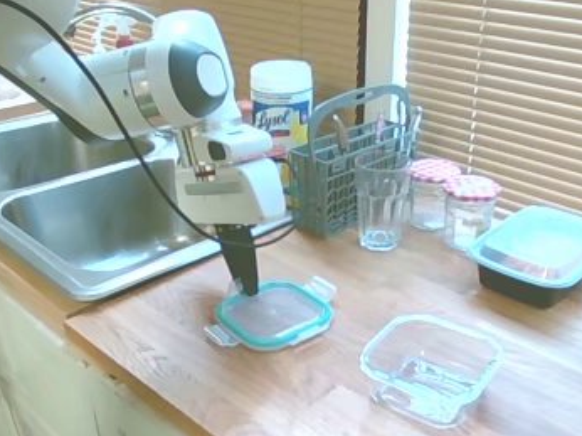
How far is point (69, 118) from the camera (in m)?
0.704
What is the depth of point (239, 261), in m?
0.850
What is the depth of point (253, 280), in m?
0.865
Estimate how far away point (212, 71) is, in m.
0.715
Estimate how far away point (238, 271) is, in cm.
86.3
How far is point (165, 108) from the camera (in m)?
0.688
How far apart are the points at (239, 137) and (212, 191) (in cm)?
9.4
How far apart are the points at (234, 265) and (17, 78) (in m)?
0.343
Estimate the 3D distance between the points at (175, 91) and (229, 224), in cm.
20.7
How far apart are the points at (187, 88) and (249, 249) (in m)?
0.238
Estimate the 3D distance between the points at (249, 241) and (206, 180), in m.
0.095
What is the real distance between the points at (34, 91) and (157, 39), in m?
0.135
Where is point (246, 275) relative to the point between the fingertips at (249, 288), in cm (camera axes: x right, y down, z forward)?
-0.2, -1.8, -2.0
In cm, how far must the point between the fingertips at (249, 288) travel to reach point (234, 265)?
3.8
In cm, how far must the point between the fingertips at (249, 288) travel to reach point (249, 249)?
5.7
